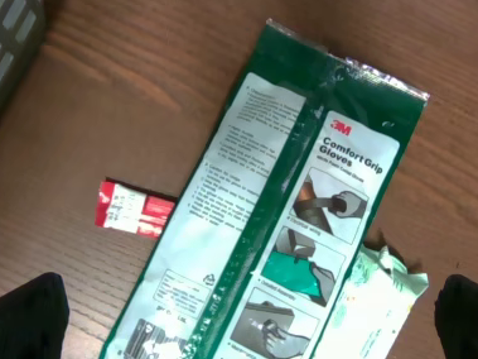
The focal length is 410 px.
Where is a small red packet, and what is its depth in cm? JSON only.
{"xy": [135, 209], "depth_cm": 30.9}
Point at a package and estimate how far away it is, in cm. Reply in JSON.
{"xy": [225, 316], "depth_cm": 28.2}
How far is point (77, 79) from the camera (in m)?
0.318
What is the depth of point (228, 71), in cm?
33.3
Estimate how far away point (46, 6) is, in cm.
32.2
